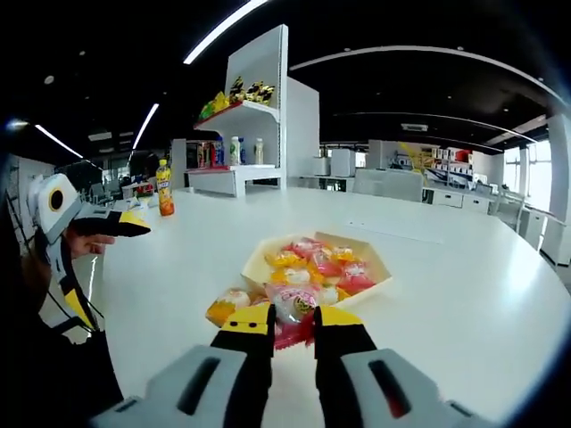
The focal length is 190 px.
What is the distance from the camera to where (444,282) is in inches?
8.67

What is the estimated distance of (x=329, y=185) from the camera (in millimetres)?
2923

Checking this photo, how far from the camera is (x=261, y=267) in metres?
0.28

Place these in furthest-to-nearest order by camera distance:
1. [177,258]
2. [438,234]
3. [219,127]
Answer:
[219,127] > [438,234] > [177,258]

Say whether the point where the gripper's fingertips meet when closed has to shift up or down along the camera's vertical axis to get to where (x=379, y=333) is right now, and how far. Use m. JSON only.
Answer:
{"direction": "down", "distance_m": 0.073}

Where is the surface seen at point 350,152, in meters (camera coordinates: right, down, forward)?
(0.770, -0.843, 2.378)

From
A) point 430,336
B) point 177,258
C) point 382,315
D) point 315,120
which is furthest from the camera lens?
point 315,120

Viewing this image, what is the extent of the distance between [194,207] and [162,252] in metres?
0.47

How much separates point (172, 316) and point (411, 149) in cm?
761.1

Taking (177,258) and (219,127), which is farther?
(219,127)

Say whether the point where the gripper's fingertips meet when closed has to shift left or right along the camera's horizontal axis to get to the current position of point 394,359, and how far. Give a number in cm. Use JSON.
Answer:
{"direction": "right", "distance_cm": 2.6}

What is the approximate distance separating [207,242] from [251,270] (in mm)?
207

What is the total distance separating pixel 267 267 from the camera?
0.916 feet

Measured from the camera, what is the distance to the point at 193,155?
19.839 ft

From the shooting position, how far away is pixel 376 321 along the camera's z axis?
0.579 ft

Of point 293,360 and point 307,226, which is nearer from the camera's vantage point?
point 293,360

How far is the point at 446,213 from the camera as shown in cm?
65.3

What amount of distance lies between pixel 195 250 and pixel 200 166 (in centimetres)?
120.8

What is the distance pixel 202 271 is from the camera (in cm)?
28.1

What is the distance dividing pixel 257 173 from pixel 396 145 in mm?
6891

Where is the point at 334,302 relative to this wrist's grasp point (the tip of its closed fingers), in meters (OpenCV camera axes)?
(0.034, 0.042, 0.061)

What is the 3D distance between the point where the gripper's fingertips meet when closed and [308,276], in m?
0.12

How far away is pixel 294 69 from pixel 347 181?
7.573ft

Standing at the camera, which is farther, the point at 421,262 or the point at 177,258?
the point at 177,258

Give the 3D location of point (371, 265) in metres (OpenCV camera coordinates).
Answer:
(0.113, 0.073, 0.249)

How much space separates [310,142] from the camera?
3.20 meters

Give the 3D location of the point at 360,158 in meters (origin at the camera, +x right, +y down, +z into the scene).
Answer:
(2.424, -2.040, 6.246)
